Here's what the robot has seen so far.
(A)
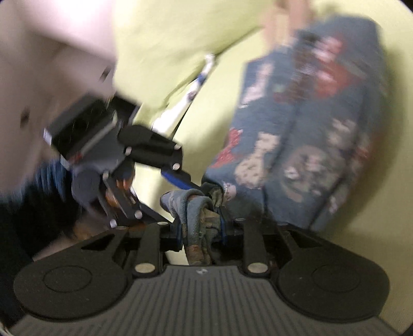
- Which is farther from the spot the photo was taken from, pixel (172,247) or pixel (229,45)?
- pixel (229,45)
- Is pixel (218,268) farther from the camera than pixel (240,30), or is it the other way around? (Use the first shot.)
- pixel (240,30)
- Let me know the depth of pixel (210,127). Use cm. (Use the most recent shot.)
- 33.4 cm
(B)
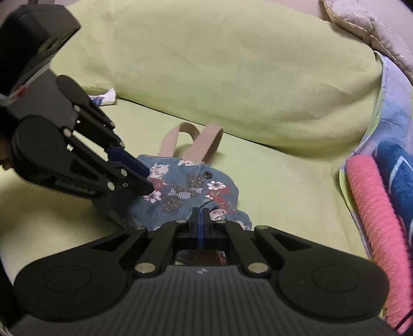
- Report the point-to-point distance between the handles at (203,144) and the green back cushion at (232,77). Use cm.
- 23.4 cm
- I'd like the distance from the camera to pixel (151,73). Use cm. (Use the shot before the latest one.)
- 81.0 cm
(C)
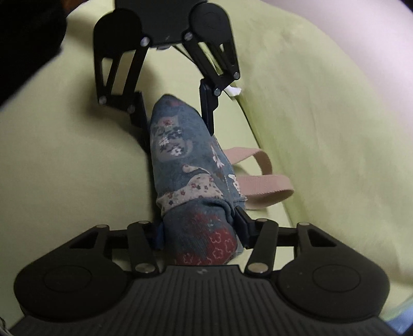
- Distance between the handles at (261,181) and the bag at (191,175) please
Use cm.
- 14.3 cm
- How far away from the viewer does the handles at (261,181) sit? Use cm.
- 24.5 cm
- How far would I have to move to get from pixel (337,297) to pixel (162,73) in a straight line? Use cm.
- 36.8 cm
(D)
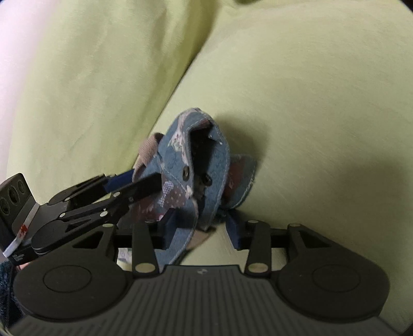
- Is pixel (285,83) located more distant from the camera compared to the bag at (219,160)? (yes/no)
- yes
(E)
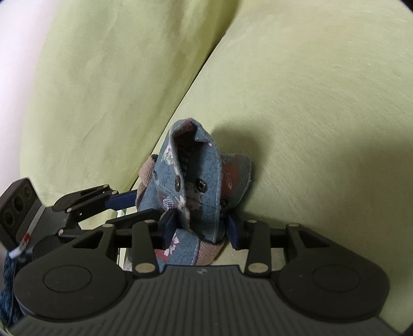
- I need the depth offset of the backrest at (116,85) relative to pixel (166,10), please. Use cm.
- 8.9 cm
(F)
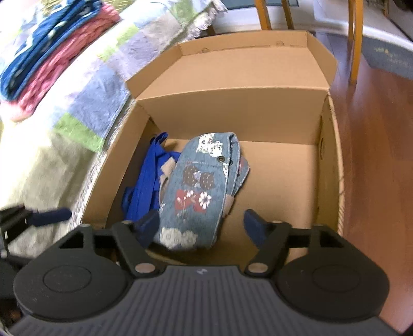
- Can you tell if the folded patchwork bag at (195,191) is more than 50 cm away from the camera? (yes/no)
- no
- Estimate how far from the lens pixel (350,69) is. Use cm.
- 51.2 cm
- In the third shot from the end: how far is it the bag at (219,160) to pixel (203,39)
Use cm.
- 44.3 cm
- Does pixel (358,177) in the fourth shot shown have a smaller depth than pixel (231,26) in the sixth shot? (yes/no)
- yes
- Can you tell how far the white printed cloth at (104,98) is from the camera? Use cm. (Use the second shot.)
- 51.7 cm
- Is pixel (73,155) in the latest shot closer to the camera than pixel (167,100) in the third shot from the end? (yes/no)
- yes
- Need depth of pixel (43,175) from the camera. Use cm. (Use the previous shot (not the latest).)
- 52.5 cm
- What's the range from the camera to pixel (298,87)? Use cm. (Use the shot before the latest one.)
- 13.0 cm
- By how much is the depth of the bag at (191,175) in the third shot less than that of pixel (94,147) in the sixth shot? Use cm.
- 25.2 cm
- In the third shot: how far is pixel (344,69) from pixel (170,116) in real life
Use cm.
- 55.7 cm
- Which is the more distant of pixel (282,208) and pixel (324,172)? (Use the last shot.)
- pixel (282,208)
